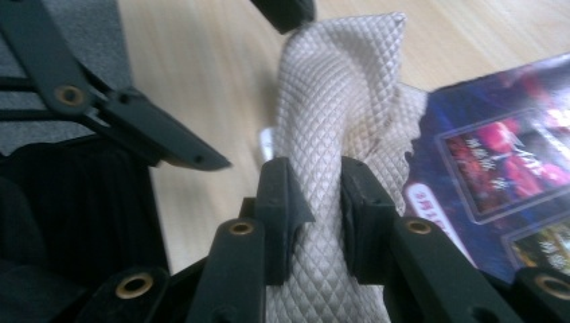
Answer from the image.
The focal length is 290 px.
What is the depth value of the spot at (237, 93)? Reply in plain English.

Relative to the camera, the spot at (237, 93) sits at a depth of 5.9 in.

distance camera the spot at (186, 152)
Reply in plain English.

From the lens, the spot at (186, 152) is about 3.6 in away.

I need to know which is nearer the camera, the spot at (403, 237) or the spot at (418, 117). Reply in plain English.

Of the spot at (403, 237) and the spot at (418, 117), the shallower in depth is the spot at (403, 237).

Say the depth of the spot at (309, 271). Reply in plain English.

Looking through the camera, the spot at (309, 271) is about 2.8 in away.

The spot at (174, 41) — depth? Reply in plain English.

In camera coordinates, the spot at (174, 41) has a depth of 6.5 in.

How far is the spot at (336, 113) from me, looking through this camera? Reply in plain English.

The spot at (336, 113) sits 3.4 in from the camera.

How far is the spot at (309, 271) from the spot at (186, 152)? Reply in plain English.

A straight line from the spot at (309, 271) to the spot at (186, 152) would be 2.0 in long.

